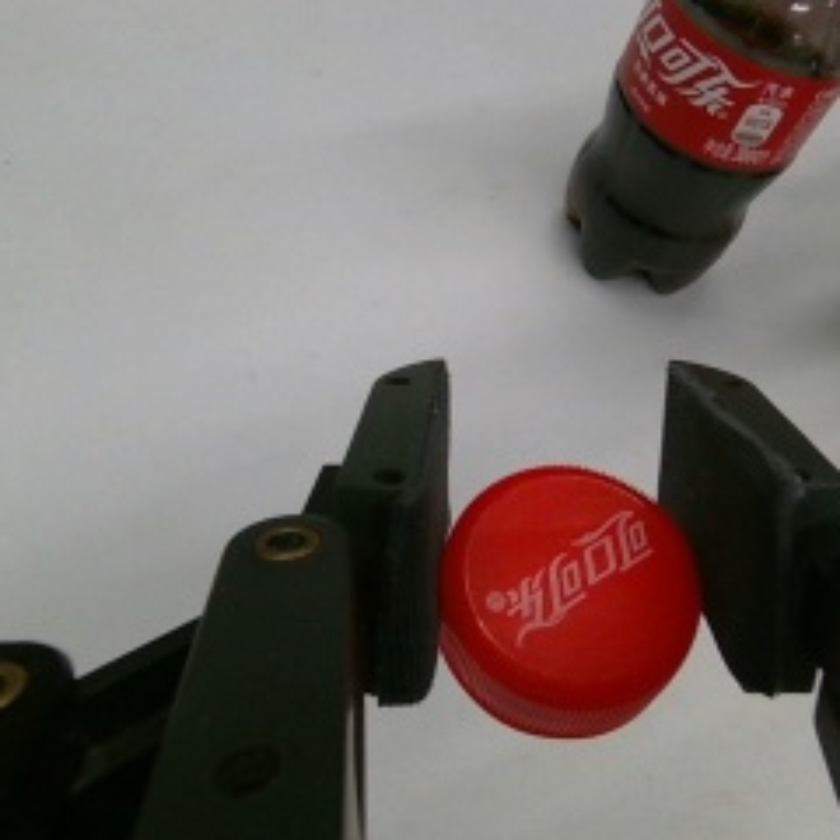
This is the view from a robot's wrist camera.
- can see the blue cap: no
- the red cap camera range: 3 in
